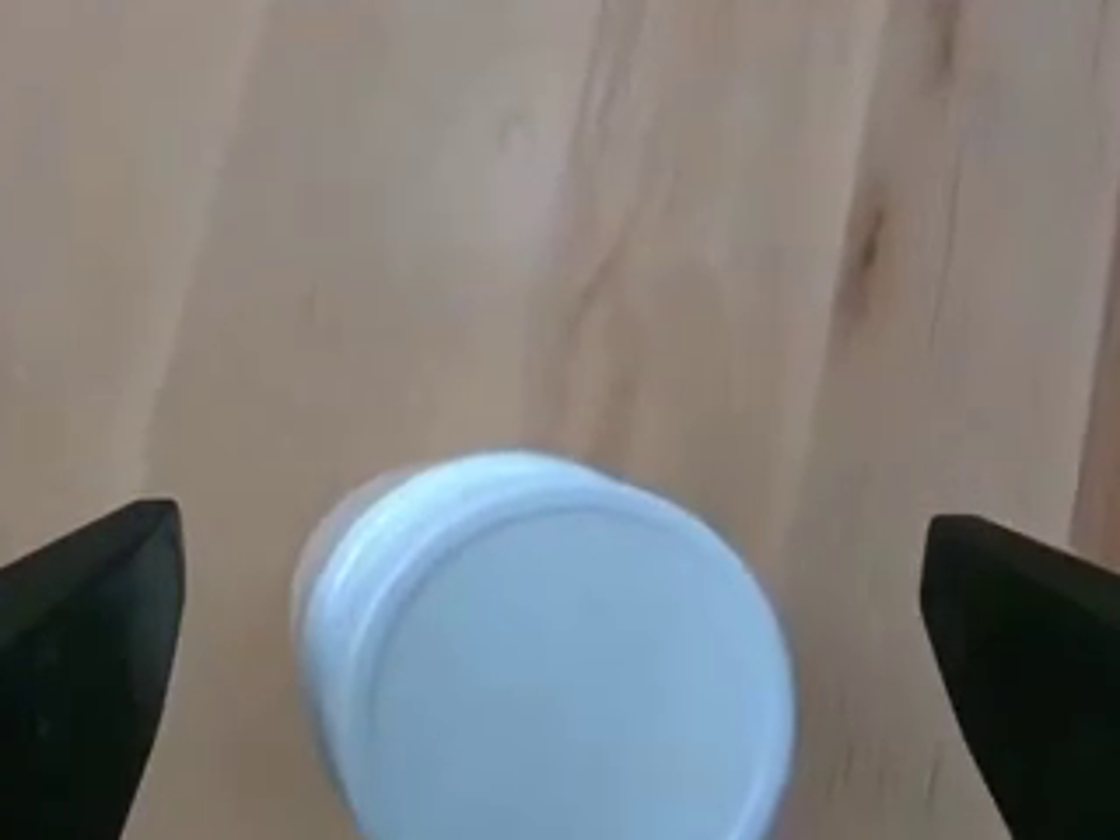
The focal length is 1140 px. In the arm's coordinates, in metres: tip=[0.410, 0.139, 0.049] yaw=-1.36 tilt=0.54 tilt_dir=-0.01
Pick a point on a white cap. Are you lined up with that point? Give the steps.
White cap: pixel (551, 659)
Going straight down, the gripper lands at: (575, 570)
Gap right in the image ≈ -0.008 m
Gap up in the image ≈ -0.007 m
Image right, in the arm's axes = (cos(yaw), sin(yaw)) = (cos(-1.36), sin(-1.36)) = (0.209, -0.978)
Image up, in the arm's axes = (-sin(yaw), cos(yaw)) = (0.978, 0.209)
Move = gap right * image right + gap up * image up = -0.008 * (0.209, -0.978) + (-0.007) * (0.978, 0.209) = (-0.009, 0.006) m
New position = tip + move = (0.410, 0.139) + (-0.009, 0.006) = (0.401, 0.145) m
Distance to move = sqrt((-0.009)^2 + 0.006^2) = 0.011 m
Lined up (within 0.02 m)? 0.011 < 0.02, so yes
